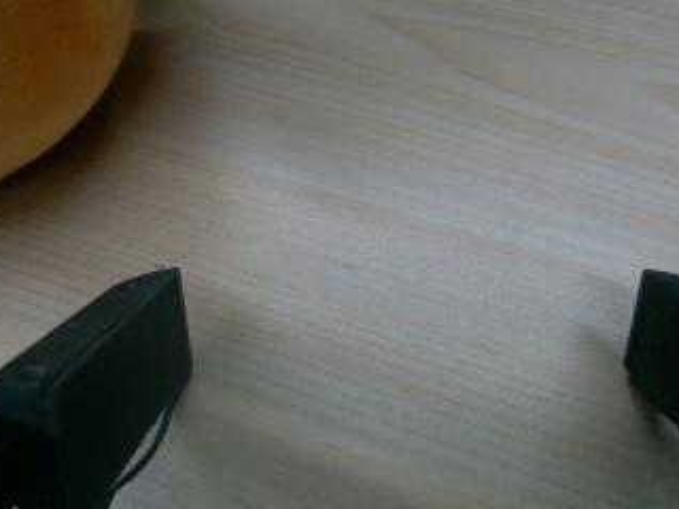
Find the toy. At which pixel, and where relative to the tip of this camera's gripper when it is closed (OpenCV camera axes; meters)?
(3, 85), offset (-0.081, -0.040, -0.018)

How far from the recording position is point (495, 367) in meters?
0.099

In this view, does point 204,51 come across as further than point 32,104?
Yes

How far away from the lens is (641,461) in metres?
0.089

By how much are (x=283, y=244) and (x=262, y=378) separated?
0.108ft

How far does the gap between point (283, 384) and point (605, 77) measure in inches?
5.08

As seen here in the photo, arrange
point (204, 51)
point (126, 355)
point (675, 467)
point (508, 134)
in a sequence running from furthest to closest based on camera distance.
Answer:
point (204, 51) → point (508, 134) → point (675, 467) → point (126, 355)

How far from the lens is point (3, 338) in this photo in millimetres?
109

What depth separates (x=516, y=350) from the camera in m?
0.100

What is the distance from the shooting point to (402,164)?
4.91 inches

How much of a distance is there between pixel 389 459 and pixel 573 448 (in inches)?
1.48

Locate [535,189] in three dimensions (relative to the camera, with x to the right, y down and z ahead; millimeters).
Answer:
(52, -17, 118)

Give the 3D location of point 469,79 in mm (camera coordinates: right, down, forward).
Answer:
(40, -53, 137)

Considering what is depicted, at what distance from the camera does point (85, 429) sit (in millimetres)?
59

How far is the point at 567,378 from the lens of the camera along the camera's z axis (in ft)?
0.318

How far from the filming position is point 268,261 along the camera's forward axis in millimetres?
114

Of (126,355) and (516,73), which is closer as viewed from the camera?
(126,355)

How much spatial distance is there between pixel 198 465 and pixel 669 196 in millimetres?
130
